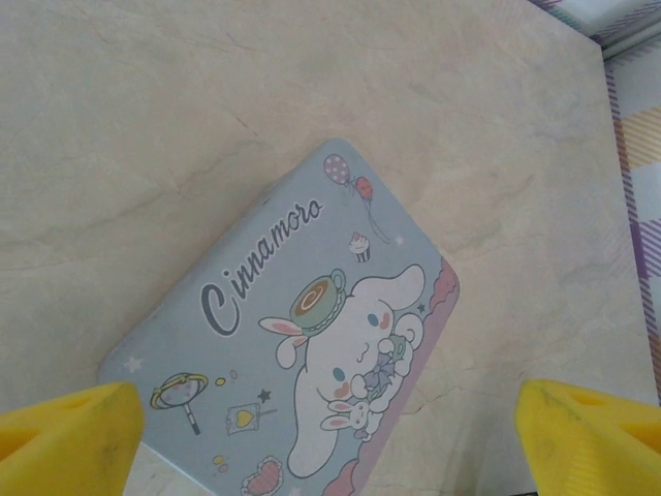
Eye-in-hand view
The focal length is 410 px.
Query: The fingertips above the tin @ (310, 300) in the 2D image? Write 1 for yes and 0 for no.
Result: 0
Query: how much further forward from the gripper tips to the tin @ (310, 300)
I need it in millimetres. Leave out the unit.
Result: 99
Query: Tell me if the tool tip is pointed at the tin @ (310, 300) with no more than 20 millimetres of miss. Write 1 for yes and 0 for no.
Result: 0
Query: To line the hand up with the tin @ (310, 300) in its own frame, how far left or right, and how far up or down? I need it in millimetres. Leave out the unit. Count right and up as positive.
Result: [-7, -37]
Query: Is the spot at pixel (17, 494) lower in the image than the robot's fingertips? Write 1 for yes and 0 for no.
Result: 1
